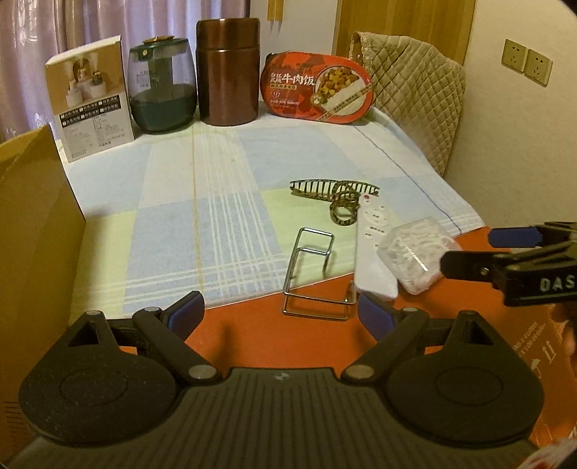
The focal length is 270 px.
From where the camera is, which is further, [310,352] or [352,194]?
[352,194]

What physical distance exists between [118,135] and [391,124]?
0.500 meters

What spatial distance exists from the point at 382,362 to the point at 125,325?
0.089 meters

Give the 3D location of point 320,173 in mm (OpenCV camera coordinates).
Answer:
(51, -73, 348)

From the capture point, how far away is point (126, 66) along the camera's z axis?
0.316 metres

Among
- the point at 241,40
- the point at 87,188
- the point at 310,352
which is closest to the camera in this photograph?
the point at 310,352

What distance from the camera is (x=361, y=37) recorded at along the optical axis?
44.9cm

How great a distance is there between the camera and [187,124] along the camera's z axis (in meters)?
0.439

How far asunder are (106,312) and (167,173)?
204 mm

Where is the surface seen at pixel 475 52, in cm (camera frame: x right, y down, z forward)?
(61.6, -55.9, 54.4)

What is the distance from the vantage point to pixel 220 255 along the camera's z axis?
0.241 meters

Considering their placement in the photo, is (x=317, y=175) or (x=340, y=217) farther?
(x=317, y=175)

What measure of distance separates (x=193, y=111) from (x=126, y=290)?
1.155 ft

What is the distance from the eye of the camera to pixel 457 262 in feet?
0.487

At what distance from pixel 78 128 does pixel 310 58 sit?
41.9 centimetres

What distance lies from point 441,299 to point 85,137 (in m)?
0.534

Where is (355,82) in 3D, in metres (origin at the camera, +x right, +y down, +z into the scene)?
(0.134, -0.268, 0.428)

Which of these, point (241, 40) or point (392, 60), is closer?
point (241, 40)

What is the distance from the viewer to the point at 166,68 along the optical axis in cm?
34.4

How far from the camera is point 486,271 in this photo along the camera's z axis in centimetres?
12.6

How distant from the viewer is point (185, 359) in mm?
66

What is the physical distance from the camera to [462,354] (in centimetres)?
5.7

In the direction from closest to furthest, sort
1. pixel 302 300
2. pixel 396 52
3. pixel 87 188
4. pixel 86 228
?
pixel 302 300, pixel 86 228, pixel 87 188, pixel 396 52
